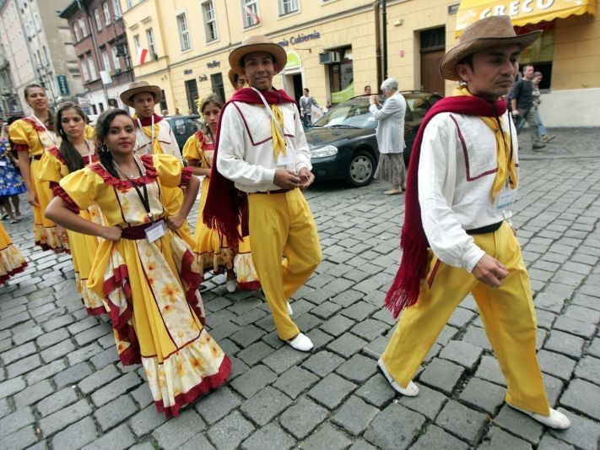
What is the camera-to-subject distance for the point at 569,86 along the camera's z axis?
1170 centimetres

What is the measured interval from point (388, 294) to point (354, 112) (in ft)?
22.4

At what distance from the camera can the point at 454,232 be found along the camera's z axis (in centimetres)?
169

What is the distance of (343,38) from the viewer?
1639cm

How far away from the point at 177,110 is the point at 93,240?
2471 cm

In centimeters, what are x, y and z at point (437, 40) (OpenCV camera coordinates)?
(479, -641, 1415)

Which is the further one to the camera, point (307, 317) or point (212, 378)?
point (307, 317)

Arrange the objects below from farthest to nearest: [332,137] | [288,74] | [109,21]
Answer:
1. [109,21]
2. [288,74]
3. [332,137]

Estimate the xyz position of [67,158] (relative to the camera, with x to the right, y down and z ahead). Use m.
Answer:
(-2.04, -0.59, 3.55)

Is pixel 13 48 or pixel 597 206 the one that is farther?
pixel 13 48

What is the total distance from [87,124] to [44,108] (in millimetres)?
533

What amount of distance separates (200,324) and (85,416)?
86 cm

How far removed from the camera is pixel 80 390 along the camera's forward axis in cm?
271

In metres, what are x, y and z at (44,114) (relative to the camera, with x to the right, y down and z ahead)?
(-2.56, -1.11, 4.04)

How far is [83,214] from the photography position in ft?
11.1

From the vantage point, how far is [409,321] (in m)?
2.14

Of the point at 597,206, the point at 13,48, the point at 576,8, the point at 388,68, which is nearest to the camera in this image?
the point at 597,206

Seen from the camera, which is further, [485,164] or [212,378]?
[212,378]

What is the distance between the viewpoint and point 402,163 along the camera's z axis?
677cm

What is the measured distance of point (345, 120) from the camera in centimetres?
835

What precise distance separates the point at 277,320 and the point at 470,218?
1.59 meters

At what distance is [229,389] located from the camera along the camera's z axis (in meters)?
2.56

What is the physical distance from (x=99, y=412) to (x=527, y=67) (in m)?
10.1
